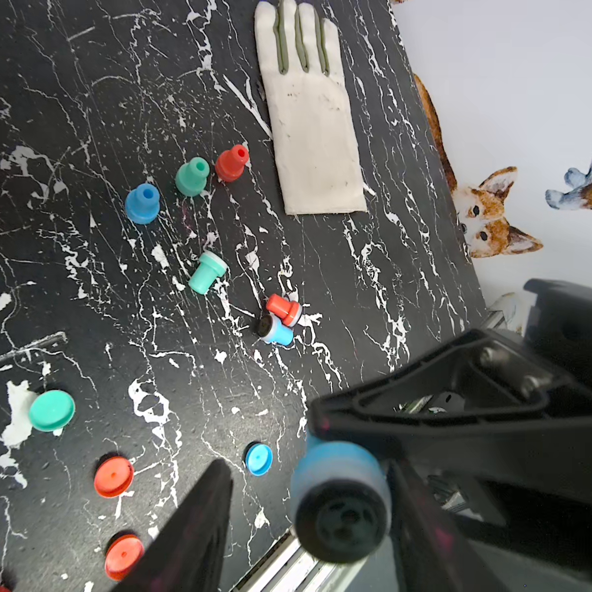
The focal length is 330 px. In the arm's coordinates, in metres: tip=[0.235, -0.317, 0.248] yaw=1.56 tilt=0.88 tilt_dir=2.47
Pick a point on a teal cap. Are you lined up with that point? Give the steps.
Teal cap: pixel (54, 405)
Spot straight below the gripper: (312, 476)
Error right in the picture: about -0.061 m
Error up in the picture: about -0.002 m
Picture right, in the arm's axes = (cos(yaw), sin(yaw)) = (cos(1.56), sin(1.56)) = (0.011, 1.000)
Picture up, in the arm's axes = (-sin(yaw), cos(yaw)) = (-1.000, 0.011)
Move = error right * picture right + error up * picture up = -0.061 * (0.011, 1.000) + (-0.002) * (-1.000, 0.011) = (0.001, -0.061) m
Goal = tip + move = (0.235, -0.317) + (0.001, -0.061) = (0.236, -0.378) m
Length of the move = sqrt(0.001^2 + (-0.061)^2) = 0.061 m
Lined up (within 0.02 m)? 0.061 >= 0.02, so no
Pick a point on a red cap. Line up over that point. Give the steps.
Red cap: pixel (231, 163)
Spot straight below the gripper: (312, 476)
Error right in the picture: about 0.051 m, ignoring height (the point only appears left of the landing spot because of the viewpoint)
Error up in the picture: about 0.200 m
Picture right, in the arm's axes = (cos(yaw), sin(yaw)) = (cos(1.56), sin(1.56)) = (0.011, 1.000)
Picture up, in the arm's axes = (-sin(yaw), cos(yaw)) = (-1.000, 0.011)
Move = error right * picture right + error up * picture up = 0.051 * (0.011, 1.000) + 0.200 * (-1.000, 0.011) = (-0.199, 0.053) m
Goal = tip + move = (0.235, -0.317) + (-0.199, 0.053) = (0.036, -0.264) m
Length of the move = sqrt((-0.199)^2 + 0.053^2) = 0.206 m
Lined up before moving (within 0.02 m)? 0.206 >= 0.02, so no
